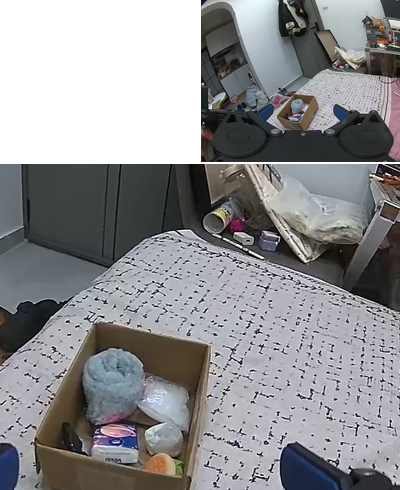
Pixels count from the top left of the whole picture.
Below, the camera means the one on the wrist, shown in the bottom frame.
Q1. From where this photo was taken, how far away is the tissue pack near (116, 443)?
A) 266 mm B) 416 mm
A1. B)

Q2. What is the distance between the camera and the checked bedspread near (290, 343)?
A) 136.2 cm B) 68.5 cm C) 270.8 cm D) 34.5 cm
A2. B)

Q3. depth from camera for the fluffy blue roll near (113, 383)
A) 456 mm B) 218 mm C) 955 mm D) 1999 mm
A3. A)

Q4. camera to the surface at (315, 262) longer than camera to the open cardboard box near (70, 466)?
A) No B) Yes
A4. B)

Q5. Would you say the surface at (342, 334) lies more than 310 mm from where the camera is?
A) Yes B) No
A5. A)

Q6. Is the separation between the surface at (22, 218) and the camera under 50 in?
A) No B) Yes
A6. A)

